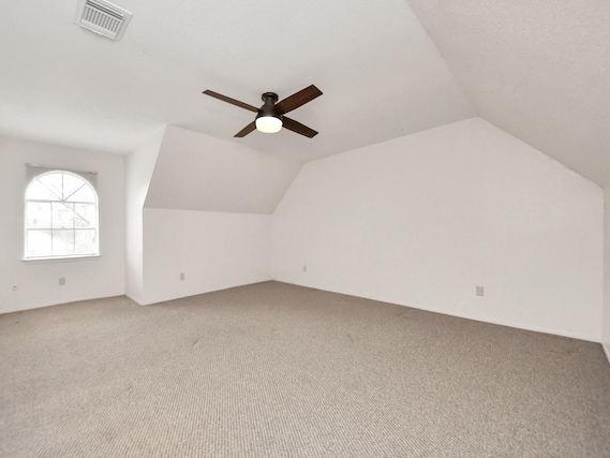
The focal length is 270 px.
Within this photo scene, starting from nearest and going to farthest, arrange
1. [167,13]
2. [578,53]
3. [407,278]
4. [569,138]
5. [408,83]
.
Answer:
[578,53] → [167,13] → [569,138] → [408,83] → [407,278]

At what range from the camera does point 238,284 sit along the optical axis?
526 centimetres

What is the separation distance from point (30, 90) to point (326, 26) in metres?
2.72

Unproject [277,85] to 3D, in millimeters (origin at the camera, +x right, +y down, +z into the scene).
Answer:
(-249, -1290, 2434)

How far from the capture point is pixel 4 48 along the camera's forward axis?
1.91m

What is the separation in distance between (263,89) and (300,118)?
0.74 metres

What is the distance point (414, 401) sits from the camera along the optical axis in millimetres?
1776

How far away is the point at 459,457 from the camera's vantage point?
1342 millimetres

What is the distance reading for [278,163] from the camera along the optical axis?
4802 mm

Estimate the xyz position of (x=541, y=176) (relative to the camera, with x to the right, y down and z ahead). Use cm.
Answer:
(259, -57, 293)

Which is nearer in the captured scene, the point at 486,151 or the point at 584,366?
the point at 584,366

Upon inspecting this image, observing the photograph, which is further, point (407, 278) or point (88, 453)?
point (407, 278)

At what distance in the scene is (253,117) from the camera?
3.13 m

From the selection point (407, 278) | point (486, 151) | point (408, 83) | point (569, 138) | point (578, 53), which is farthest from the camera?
point (407, 278)

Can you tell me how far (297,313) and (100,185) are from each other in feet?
12.2

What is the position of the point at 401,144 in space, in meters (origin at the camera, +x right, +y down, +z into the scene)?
(1.41, -1.24, 3.95)

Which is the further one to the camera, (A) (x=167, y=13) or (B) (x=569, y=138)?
(B) (x=569, y=138)

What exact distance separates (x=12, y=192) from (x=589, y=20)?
221 inches

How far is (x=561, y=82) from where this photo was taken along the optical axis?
1.40 metres

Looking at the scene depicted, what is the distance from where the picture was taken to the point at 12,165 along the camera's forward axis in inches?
144

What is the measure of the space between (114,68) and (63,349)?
2537 millimetres

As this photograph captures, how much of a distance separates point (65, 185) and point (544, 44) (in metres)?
5.53

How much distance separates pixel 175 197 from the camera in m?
4.15
